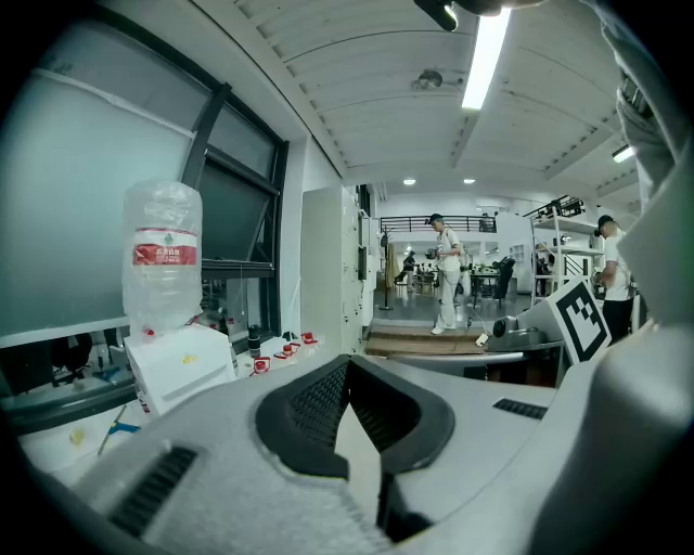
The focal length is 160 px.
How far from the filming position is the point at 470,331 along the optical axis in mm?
1942

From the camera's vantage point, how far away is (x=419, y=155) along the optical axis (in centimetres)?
215.5

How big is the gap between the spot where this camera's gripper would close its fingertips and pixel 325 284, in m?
1.34

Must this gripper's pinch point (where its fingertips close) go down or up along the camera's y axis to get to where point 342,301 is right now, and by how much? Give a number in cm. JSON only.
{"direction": "down", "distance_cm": 17.3}

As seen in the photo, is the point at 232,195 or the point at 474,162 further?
the point at 474,162

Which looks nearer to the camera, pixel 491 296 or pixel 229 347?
pixel 229 347

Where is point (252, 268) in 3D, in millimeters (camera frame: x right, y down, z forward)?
(-810, -64, 1302)

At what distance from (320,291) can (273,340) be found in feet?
2.28

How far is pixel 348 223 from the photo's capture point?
156.5 cm

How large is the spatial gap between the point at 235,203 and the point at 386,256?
2794 millimetres

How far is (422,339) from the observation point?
6.670ft

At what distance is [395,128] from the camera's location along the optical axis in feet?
5.45

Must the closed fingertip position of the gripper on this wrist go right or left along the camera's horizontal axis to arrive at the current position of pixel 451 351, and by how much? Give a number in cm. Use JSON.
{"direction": "right", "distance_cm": 126.8}

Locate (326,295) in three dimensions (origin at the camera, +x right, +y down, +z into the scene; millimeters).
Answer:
(-168, 174, 1430)

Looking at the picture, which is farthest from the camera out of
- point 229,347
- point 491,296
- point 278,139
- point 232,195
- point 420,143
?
point 491,296

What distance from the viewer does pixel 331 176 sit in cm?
223.5

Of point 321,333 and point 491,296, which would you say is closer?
point 321,333

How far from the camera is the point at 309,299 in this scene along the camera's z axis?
1483 mm

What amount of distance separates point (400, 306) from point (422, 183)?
4.68m

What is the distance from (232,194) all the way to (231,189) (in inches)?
1.84

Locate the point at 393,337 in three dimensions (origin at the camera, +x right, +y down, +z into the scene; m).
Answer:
(0.665, 0.878, 2.184)

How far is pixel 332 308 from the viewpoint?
1415mm

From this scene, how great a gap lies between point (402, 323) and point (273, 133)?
10.282 ft

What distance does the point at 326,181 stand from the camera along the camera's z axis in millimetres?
2100

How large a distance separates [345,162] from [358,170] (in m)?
0.28

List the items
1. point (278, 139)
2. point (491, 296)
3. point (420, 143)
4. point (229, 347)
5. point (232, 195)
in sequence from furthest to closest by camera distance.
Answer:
point (491, 296), point (420, 143), point (278, 139), point (232, 195), point (229, 347)

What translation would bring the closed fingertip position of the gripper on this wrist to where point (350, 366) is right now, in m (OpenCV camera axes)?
(-0.005, 0.007, -0.010)
